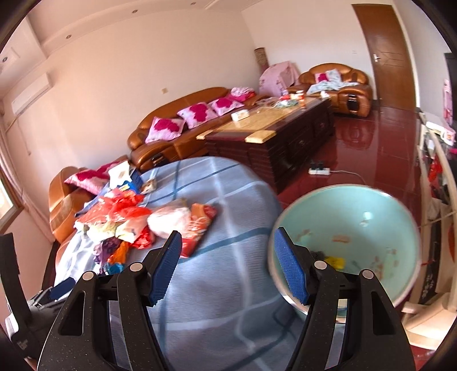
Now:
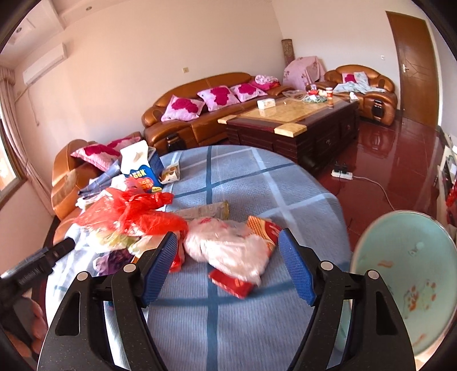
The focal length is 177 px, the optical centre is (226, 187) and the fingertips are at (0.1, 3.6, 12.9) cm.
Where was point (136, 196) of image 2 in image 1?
[120, 199]
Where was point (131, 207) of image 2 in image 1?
[116, 206]
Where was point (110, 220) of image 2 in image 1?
[102, 215]
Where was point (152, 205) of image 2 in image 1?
[130, 203]
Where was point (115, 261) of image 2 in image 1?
[107, 246]
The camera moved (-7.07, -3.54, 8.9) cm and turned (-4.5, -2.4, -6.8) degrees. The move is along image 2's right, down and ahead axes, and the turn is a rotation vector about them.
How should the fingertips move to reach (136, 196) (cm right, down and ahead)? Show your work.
Match in image 1: (120, 199)
Lens distortion: large, but it has little effect on this depth
Corrected for the turn = (120, 199) rotated by (4.5, 2.4, 6.8) degrees = (130, 173)
Disparity in y = 173 - 196 = -23 px
Pixels from centre = 173 - 187 = -14 px
Depth = (focal length * move down - pixels from centre * move ahead) / disparity = (177 * (-3.54) - (-14) * 8.9) / (-23) = (-626.58 - (-124.6)) / (-23) = -501.98 / (-23) = 21.8 cm
Right of the camera ≈ -12.1 cm
Down from the camera ≈ 1.2 cm
From the fingertips = (right, down, depth) - fingertips = (-12.1, 1.2, 21.8) - (0.1, 3.6, 12.9) = (-12.2, -2.4, 8.9) cm
Between the fingers? no
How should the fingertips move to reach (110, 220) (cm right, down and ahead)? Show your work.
Match in image 1: (102, 215)
Lens distortion: too large to triangulate
Depth ≈ 17.4 cm
Right of the camera ≈ -13.7 cm
Down from the camera ≈ 3.9 cm
From the fingertips = (right, down, depth) - fingertips = (-13.7, 3.9, 17.4) - (0.1, 3.6, 12.9) = (-13.8, 0.3, 4.5) cm
Between the fingers? no
